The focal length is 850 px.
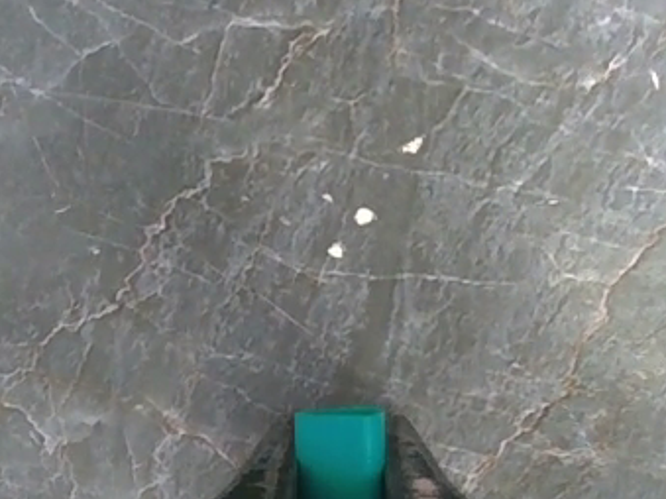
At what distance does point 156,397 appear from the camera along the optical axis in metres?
0.151

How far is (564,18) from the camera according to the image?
12.5 centimetres

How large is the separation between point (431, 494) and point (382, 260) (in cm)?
4.6

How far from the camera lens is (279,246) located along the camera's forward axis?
5.52 inches

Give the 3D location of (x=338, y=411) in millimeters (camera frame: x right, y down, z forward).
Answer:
(1, 24, 123)

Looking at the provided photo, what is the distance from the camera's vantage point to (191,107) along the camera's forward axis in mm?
134

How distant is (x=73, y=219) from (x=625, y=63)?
0.090 m

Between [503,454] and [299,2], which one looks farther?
[503,454]

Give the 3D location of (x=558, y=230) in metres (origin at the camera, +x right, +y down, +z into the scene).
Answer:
(0.036, -0.003, 0.134)

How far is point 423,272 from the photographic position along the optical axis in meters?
0.139

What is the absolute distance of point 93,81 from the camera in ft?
0.442

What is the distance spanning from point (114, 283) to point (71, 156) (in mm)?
22

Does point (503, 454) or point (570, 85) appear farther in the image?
point (503, 454)

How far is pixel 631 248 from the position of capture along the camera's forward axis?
0.134m

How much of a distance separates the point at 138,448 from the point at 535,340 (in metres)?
0.074

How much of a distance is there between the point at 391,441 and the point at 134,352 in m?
0.050

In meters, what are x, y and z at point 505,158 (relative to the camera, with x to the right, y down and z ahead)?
(0.027, -0.014, 0.132)

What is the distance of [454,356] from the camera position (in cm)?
14.3

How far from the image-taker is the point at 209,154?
136 millimetres

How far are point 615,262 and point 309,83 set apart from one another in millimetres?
56
